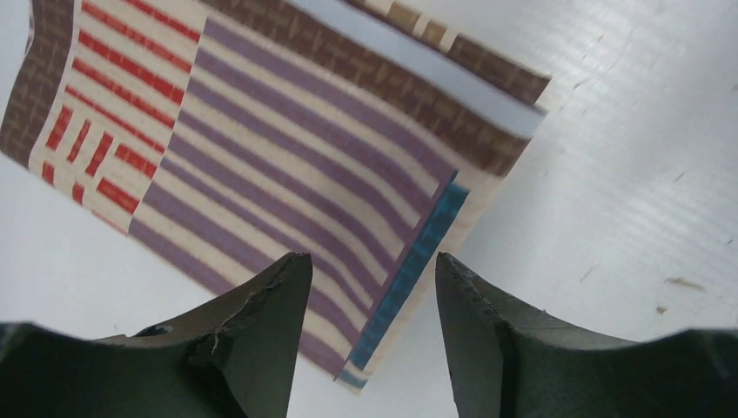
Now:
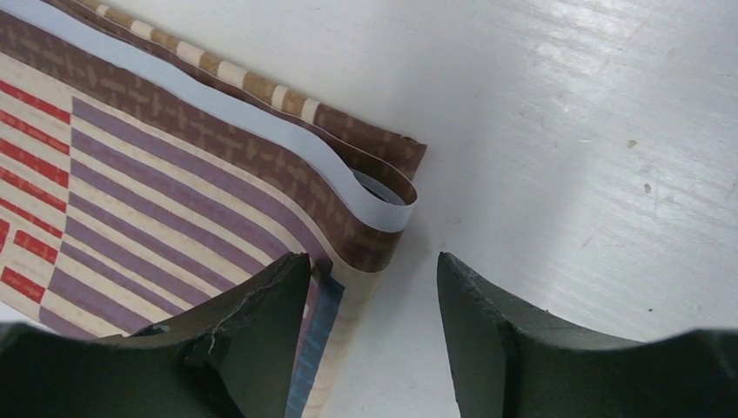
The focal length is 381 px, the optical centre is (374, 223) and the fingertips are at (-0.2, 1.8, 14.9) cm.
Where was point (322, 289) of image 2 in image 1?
[441, 197]
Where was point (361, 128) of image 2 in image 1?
[494, 60]
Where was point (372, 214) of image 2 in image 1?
[510, 123]
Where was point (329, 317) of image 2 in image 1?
[445, 223]
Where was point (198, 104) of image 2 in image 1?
[339, 28]
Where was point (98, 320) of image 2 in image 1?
[188, 234]
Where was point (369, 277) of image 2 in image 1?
[493, 185]
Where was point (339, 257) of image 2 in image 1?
[469, 163]
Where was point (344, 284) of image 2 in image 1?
[469, 189]
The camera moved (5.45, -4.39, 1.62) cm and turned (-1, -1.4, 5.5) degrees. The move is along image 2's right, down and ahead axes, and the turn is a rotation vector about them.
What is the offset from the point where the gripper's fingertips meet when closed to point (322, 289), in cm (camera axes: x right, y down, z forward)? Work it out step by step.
Same point in image 1: (441, 197)
Lens distortion: small
With the camera's turn undone = (441, 197) rotated by (1, 1.4, -5.5) degrees = (448, 183)
Parallax in x = 448 - 322 = 126 px
Pixels from centre = 448 - 374 = 74 px
Depth = (focal length · move right - pixels from centre · move ahead) / parallax = (381 · 5.45 - 74 · 1.62) / 126 = (2076.45 - 119.88) / 126 = 1956.57 / 126 = 15.5 cm
Right of the camera = (x - centre x) · depth / focal length = (322 - 374) · 15.5 / 381 = -2.1 cm
Down from the camera = (y - centre y) · depth / focal length = (289 - 223) · 15.5 / 381 = 2.7 cm
From the fingertips = (right, down, depth) - fingertips = (-2.1, 2.7, 15.5) - (-0.2, 1.8, 14.9) = (-1.9, 0.9, 0.6) cm
Between the fingers? maybe
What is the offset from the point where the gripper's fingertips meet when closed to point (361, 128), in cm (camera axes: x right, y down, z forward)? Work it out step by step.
Same point in image 1: (494, 60)
Lens distortion: small
With the camera's turn undone = (494, 60) rotated by (1, 1.4, -5.5) degrees = (488, 39)
Parallax in x = 488 - 361 = 127 px
Pixels from centre = 488 - 374 = 114 px
Depth = (focal length · move right - pixels from centre · move ahead) / parallax = (381 · 5.45 - 114 · 1.62) / 127 = (2076.45 - 184.68) / 127 = 1891.77 / 127 = 14.9 cm
Right of the camera = (x - centre x) · depth / focal length = (361 - 374) · 14.9 / 381 = -0.5 cm
Down from the camera = (y - centre y) · depth / focal length = (128 - 223) · 14.9 / 381 = -3.7 cm
From the fingertips = (right, down, depth) - fingertips = (-0.5, -3.7, 14.9) - (-0.2, 1.8, 14.9) = (-0.3, -5.5, 0.0) cm
Between the fingers? no
